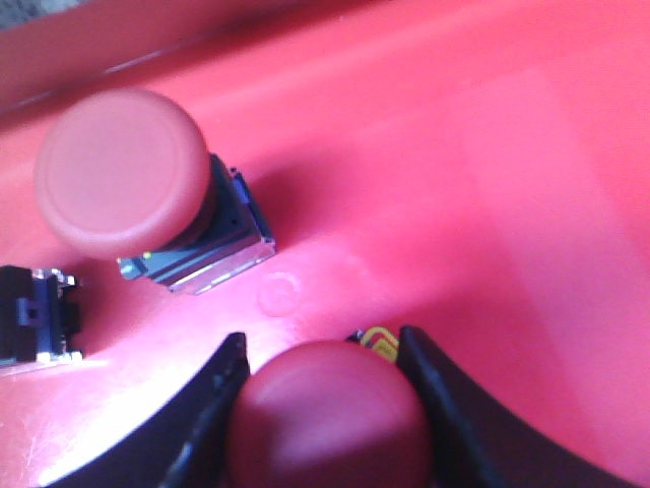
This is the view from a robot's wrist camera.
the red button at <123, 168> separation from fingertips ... 6.5 centimeters
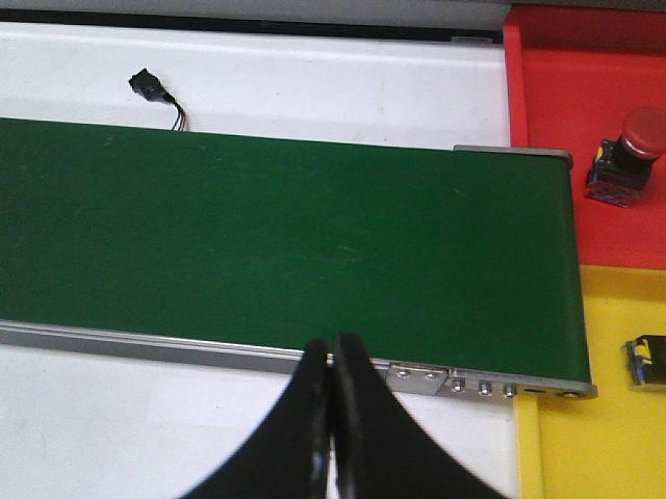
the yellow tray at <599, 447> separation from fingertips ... 28.5 centimeters
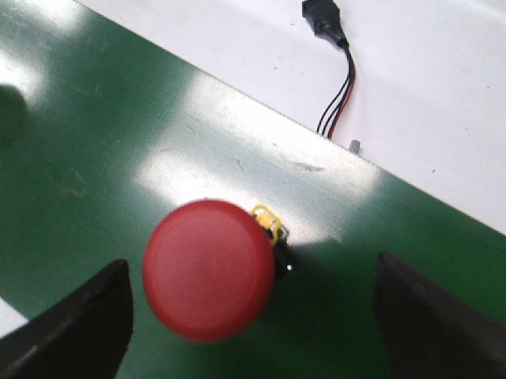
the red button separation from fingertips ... 2.4 centimeters
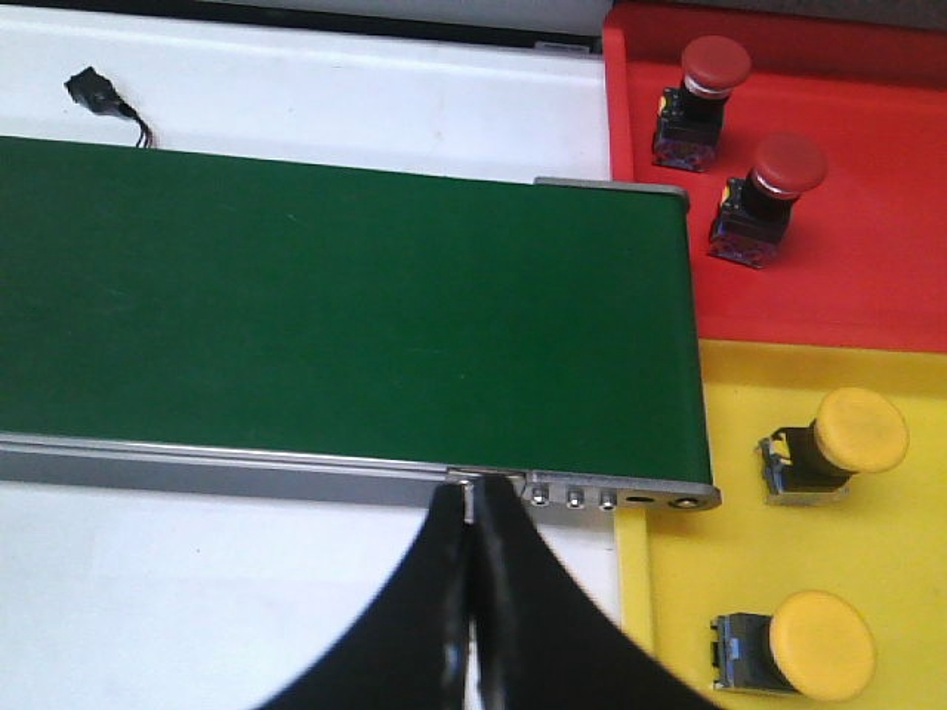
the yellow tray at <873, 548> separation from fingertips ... 31.9 centimeters
